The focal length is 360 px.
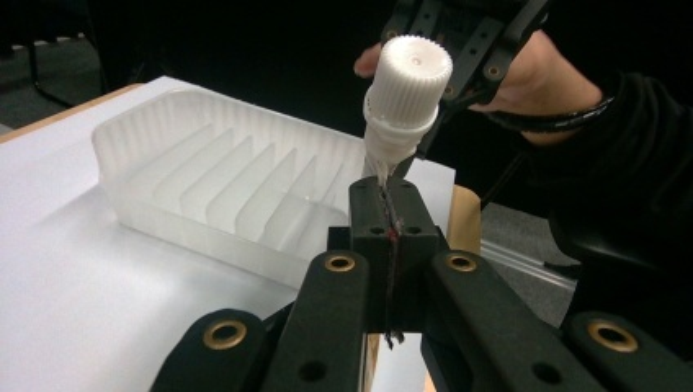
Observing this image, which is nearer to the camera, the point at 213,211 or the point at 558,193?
the point at 213,211

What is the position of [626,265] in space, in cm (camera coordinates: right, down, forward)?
(26.8, 6.6, 33.7)

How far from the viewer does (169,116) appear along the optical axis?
36.7 cm

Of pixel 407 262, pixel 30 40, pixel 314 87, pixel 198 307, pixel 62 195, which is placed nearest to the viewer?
pixel 407 262

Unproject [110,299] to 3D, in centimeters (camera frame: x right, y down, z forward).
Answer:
(-18.7, 8.2, 27.8)

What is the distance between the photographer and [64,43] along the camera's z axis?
6.757ft

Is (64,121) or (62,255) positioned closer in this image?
(62,255)

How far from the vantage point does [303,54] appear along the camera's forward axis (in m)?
1.057

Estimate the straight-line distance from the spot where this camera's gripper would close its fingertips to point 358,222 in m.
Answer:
0.030

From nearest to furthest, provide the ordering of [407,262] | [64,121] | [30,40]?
1. [407,262]
2. [64,121]
3. [30,40]

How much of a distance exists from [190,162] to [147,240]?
8.3cm

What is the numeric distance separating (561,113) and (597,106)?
0.031 metres

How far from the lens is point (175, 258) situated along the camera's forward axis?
1.045ft

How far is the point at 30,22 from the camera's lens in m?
1.839

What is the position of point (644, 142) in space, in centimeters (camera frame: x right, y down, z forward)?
(25.1, -4.5, 29.6)

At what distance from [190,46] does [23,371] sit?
117.4cm

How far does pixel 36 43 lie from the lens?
193.3 centimetres

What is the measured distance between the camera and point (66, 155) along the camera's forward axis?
0.395 meters

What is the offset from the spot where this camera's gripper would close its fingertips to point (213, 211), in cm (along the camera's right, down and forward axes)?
(-11.9, 0.5, 17.7)

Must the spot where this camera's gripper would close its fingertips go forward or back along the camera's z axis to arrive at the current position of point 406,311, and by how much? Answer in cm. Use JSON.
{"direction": "back", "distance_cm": 3.1}

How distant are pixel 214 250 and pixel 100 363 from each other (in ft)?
0.363

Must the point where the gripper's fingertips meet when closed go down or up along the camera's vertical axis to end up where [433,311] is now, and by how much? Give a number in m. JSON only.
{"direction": "down", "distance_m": 0.017}

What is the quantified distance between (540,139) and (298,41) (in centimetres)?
88.1

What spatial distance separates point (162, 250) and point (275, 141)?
0.155m

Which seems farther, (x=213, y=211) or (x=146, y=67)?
(x=146, y=67)

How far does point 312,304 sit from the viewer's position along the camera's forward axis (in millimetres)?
61

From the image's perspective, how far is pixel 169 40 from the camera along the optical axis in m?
1.196
